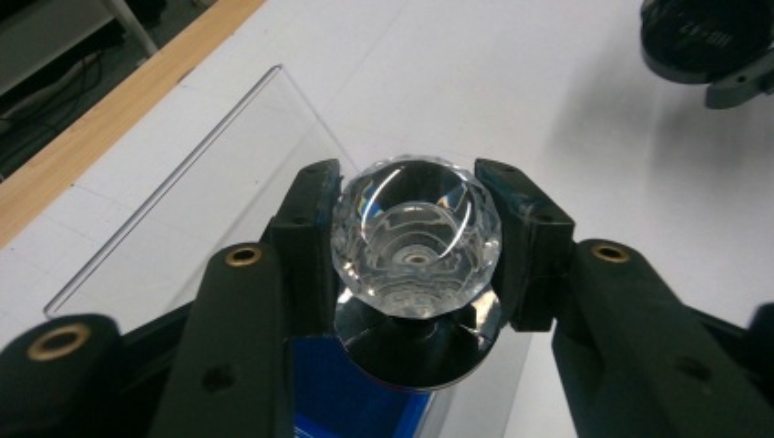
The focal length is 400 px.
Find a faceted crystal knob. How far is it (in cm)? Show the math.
Location: (415, 238)
Edge pixels: (416, 157), (416, 318)
Size in the image = 318 - 157 = 161 px
Actual size ≈ 4.2 cm
Depth = focal length * actual size / size in the image = 400 * 4.2 / 161 = 10.4 cm
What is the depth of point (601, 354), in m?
0.07
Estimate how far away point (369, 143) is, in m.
0.28
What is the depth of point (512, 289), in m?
0.09
